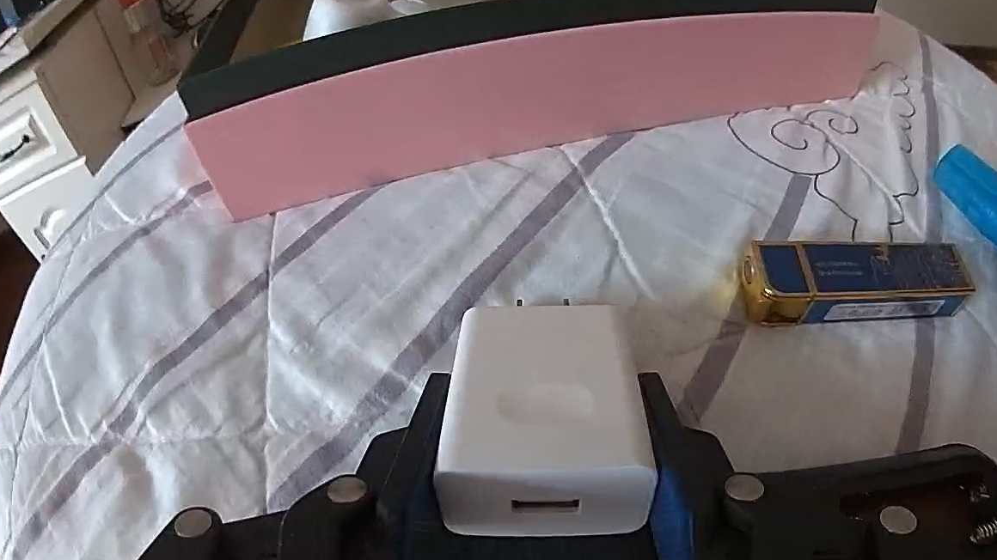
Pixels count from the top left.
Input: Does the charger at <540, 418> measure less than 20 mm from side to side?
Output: No.
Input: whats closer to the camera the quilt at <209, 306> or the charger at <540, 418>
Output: charger
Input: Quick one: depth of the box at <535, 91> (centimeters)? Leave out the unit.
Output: 17.0
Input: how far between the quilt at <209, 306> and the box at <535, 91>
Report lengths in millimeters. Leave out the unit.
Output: 127
